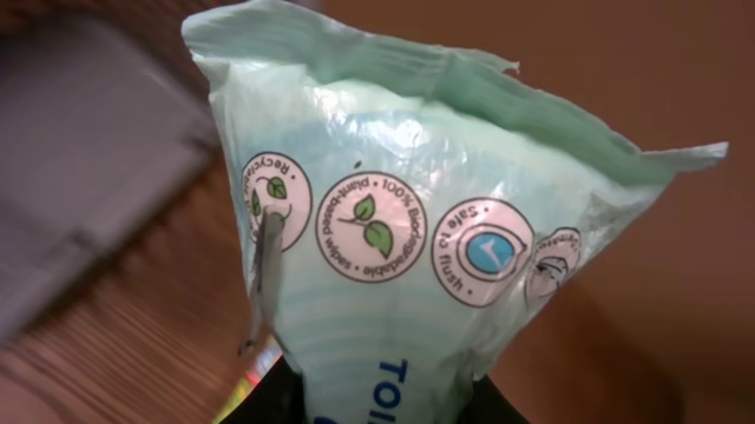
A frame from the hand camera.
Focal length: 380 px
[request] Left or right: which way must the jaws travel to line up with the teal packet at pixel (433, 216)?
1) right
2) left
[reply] 1
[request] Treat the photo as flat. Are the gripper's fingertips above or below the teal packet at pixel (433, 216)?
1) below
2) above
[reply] 1
